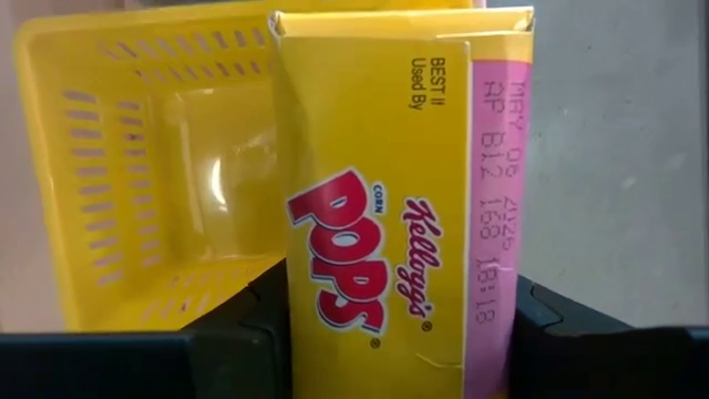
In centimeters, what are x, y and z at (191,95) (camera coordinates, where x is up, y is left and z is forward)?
(4.8, 7.6, 16.9)

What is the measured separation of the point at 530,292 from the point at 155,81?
0.164m

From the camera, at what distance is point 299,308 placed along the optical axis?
59mm

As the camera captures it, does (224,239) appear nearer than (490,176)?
No

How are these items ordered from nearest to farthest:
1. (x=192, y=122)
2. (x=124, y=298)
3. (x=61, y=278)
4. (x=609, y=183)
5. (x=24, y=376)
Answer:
(x=24, y=376) < (x=61, y=278) < (x=124, y=298) < (x=192, y=122) < (x=609, y=183)

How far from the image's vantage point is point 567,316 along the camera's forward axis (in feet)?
0.206

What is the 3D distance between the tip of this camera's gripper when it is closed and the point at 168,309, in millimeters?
94

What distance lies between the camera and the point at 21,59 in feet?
0.373

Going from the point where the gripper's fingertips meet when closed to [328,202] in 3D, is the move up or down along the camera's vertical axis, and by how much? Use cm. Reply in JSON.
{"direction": "up", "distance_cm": 1.8}

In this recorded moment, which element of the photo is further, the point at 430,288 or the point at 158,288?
the point at 158,288

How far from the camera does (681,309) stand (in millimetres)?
1153

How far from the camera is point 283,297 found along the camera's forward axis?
0.069m

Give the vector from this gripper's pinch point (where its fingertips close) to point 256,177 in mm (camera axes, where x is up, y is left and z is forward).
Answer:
(28, 57, 65)

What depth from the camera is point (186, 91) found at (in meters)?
0.168

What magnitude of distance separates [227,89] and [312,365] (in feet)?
0.471

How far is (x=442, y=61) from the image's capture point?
0.051 m

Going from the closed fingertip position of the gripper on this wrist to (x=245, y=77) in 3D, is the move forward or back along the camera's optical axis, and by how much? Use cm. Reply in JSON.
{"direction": "forward", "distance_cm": 5.1}

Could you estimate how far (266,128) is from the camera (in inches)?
6.79

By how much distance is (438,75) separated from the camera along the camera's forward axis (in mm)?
51

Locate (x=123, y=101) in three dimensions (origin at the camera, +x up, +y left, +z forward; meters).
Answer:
(0.041, 0.098, 0.152)

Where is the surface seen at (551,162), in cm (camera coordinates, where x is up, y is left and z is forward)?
(10.3, -60.0, 107.8)

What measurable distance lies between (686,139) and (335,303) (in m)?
1.488

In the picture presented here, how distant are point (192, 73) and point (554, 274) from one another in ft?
4.010

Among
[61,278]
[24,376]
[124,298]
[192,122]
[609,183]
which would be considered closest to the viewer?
[24,376]

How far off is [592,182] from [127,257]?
1259 mm

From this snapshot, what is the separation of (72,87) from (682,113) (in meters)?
1.494
